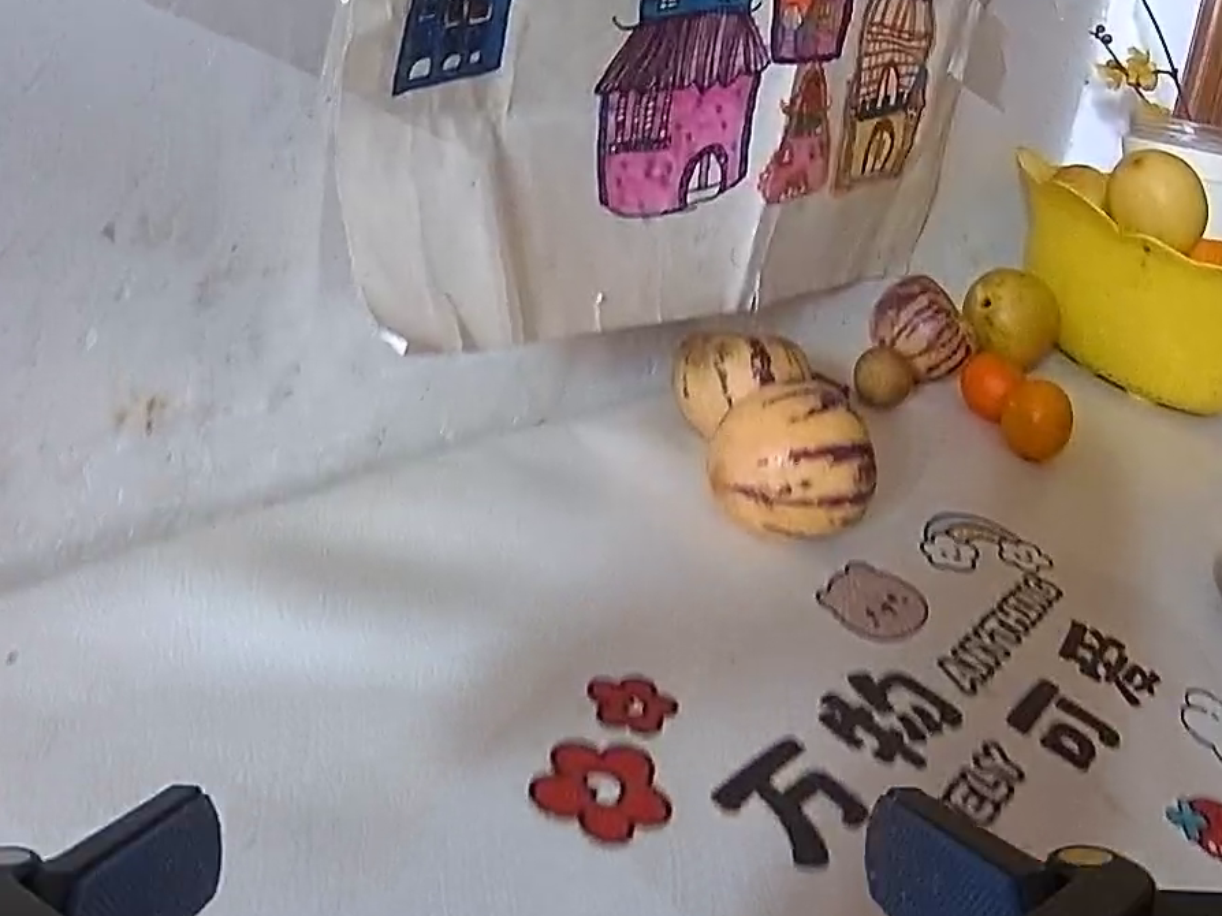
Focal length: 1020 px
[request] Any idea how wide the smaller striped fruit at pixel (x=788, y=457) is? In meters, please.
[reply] roughly 0.051 m
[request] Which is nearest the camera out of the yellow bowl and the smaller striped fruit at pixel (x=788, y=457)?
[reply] the smaller striped fruit
